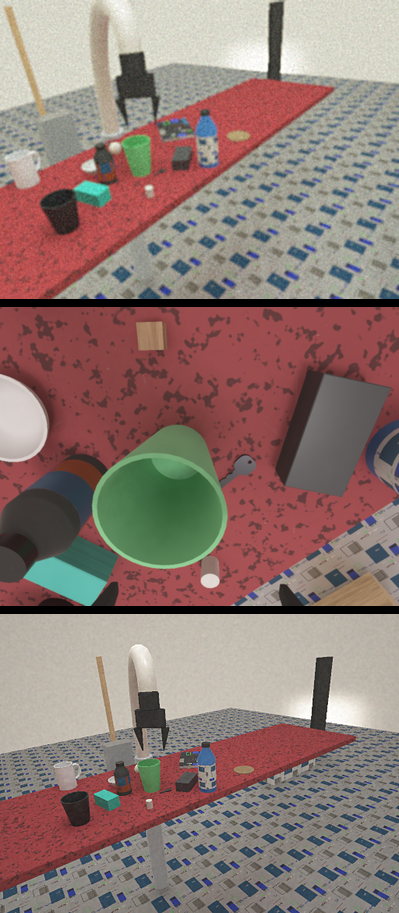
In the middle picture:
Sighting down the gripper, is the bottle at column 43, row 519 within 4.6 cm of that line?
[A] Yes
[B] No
[B]

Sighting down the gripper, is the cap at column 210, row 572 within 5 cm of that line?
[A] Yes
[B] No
[B]

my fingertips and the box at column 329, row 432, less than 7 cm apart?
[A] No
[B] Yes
[A]

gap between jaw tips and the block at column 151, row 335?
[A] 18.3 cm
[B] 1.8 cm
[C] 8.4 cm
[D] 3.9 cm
[A]

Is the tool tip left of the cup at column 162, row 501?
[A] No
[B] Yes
[A]

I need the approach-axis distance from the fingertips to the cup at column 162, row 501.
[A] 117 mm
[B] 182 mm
[A]

